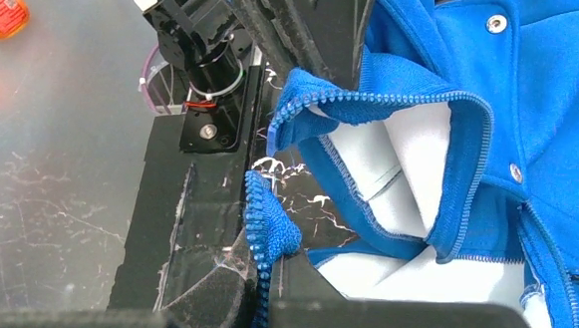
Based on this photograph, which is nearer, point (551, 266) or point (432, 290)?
point (551, 266)

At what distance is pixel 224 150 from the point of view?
48.2 cm

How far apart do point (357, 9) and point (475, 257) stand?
245mm

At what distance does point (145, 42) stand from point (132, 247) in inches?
12.18

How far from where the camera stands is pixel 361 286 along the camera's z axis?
35.6 cm

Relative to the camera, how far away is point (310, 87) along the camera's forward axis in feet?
0.417

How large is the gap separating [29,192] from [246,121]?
0.274 metres

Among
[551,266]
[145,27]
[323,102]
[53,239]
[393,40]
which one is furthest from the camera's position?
[145,27]

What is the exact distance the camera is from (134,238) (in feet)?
1.467

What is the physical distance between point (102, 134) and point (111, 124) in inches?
0.66

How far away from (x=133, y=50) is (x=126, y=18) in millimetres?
75

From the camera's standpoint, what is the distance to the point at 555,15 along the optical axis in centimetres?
32.5

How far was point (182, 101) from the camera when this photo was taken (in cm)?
53.6

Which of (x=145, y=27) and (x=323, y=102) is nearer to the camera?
(x=323, y=102)

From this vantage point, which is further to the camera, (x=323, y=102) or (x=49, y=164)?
(x=49, y=164)

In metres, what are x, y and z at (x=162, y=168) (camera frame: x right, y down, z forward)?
(-0.142, 0.006, 0.487)

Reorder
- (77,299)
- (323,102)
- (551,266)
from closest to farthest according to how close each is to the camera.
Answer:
(323,102)
(551,266)
(77,299)

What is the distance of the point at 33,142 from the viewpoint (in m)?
0.554

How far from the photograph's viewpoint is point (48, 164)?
529 mm

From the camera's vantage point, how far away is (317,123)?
14.9 centimetres

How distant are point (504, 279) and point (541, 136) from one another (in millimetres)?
109

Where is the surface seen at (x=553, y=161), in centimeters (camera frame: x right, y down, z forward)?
(19.6, -0.2, 31.8)

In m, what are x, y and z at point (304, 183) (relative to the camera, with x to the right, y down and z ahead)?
(0.015, 0.021, 0.441)
